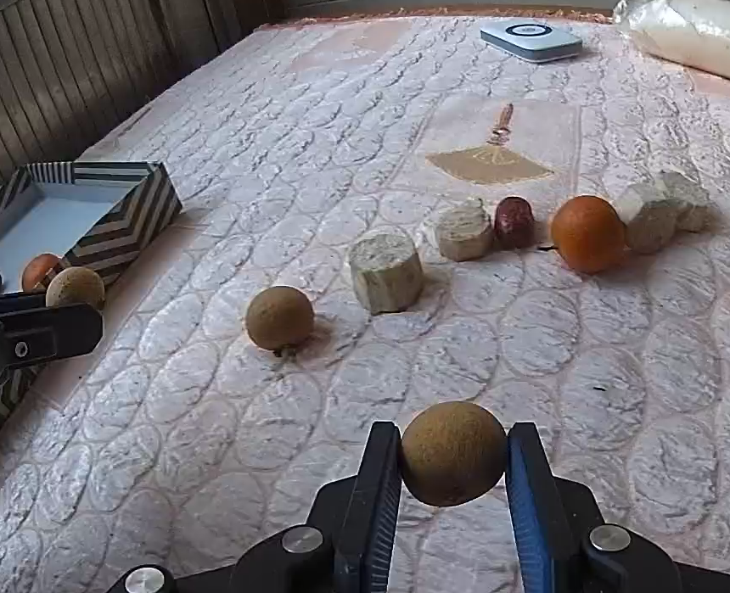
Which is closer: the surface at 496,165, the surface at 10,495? the surface at 10,495
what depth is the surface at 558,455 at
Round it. 16 cm
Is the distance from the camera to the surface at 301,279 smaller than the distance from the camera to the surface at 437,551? no
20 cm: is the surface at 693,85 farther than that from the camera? yes
